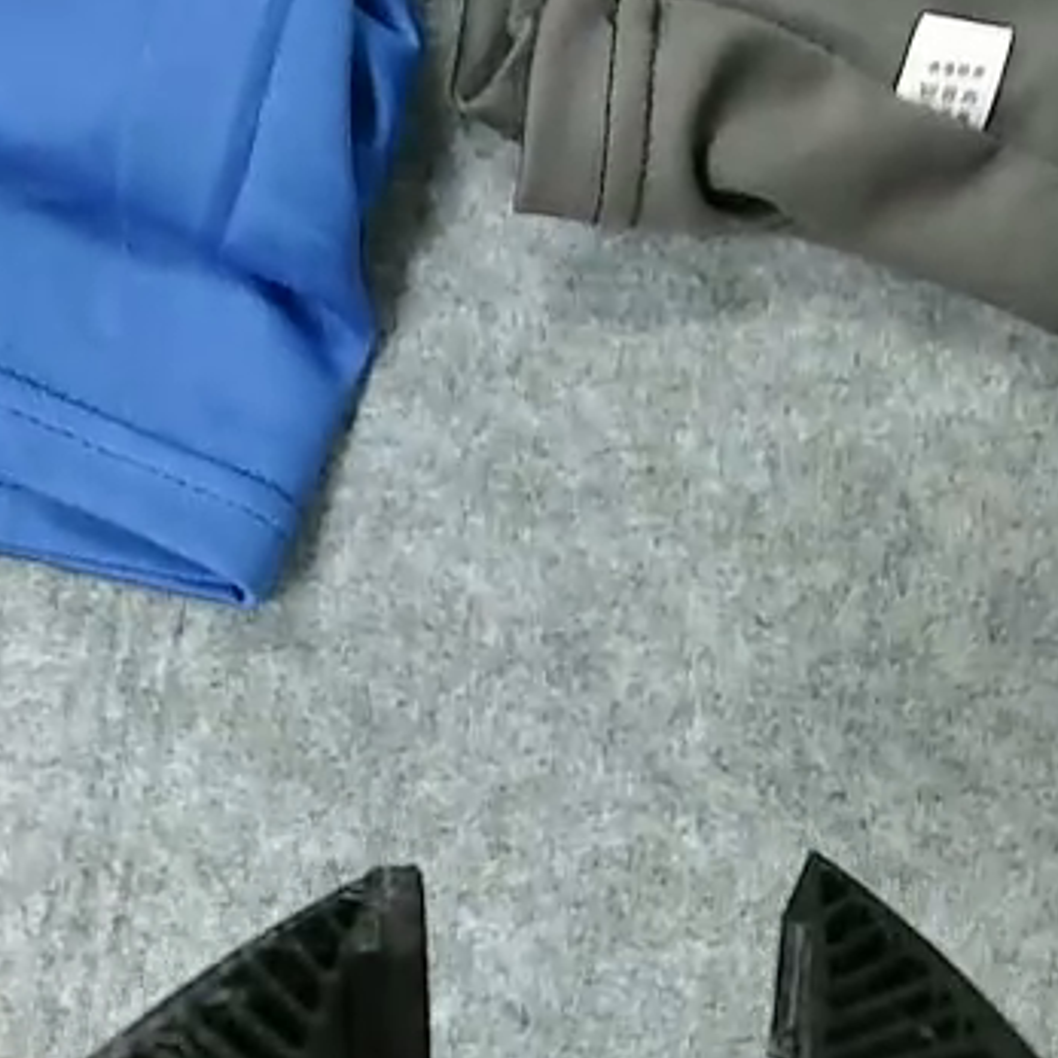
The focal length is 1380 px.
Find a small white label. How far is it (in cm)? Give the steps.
Location: (949, 62)
Edges: (906, 50), (1001, 81)
Size in pixels = √((1001 − 906)² + (81 − 50)²) = 100 px
Real size ≈ 1.6 cm
Depth = focal length × real size / size in pixels = 1380 × 1.6 / 100 = 22.1 cm
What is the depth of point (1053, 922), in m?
0.23
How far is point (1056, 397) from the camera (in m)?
0.23
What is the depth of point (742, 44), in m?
0.22
